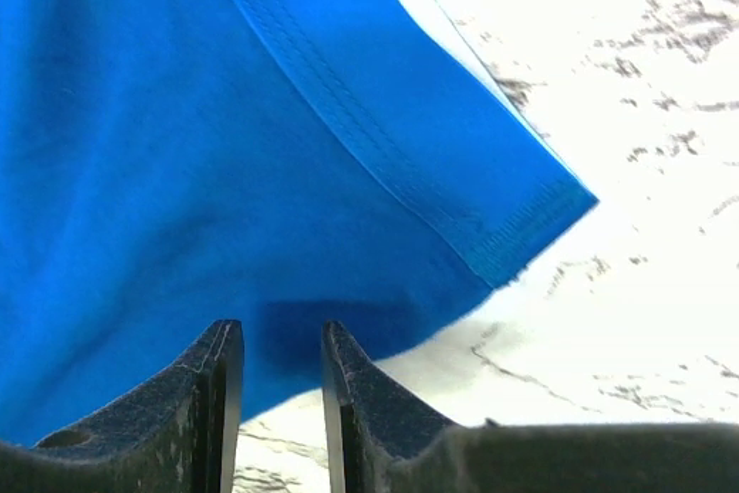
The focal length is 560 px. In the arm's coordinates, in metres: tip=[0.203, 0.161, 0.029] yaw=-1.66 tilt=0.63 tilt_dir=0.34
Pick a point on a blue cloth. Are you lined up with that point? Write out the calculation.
Blue cloth: pixel (130, 131)
Where the gripper would land if it went straight down: (292, 321)
Error right in the picture ≈ -0.045 m
Error up in the picture ≈ 0.053 m
Picture right, in the arm's axes = (cos(yaw), sin(yaw)) = (cos(-1.66), sin(-1.66)) = (-0.089, -0.996)
Picture up, in the arm's axes = (-sin(yaw), cos(yaw)) = (0.996, -0.089)
Move = error right * picture right + error up * picture up = -0.045 * (-0.089, -0.996) + 0.053 * (0.996, -0.089) = (0.057, 0.040) m
Target = tip + move = (0.203, 0.161) + (0.057, 0.040) = (0.260, 0.201) m
Distance to move = sqrt(0.057^2 + 0.040^2) = 0.070 m
Lined up (within 0.02 m)? 0.070 >= 0.02, so no
